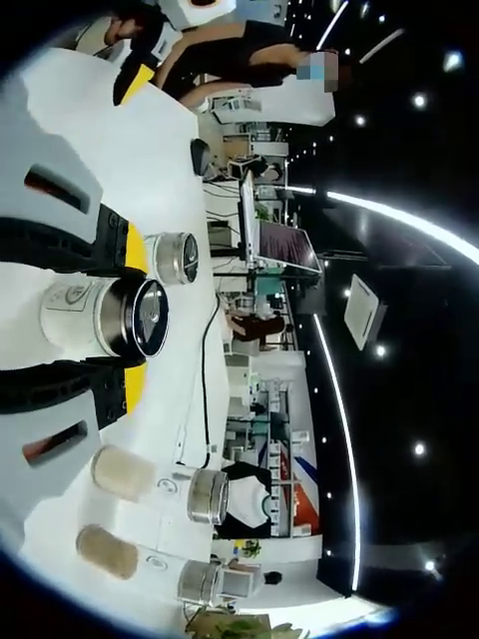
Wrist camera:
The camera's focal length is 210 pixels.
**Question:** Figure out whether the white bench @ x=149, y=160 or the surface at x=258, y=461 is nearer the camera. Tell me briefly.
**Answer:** Should be the white bench @ x=149, y=160.

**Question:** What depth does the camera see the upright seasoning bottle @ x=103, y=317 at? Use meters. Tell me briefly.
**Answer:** Maybe 0.09 meters.

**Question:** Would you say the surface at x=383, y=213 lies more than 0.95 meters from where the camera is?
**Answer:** Yes.

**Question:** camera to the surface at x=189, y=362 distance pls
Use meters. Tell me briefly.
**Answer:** 0.43 meters or so.

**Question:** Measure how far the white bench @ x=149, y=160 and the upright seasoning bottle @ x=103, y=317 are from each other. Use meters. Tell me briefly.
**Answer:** 0.25 meters

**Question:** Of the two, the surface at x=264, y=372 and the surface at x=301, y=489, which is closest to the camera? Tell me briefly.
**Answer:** Looks like the surface at x=301, y=489.

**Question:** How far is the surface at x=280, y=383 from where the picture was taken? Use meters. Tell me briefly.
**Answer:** About 5.40 meters from the camera.

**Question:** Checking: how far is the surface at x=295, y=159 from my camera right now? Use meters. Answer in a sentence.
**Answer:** That's 5.12 meters.

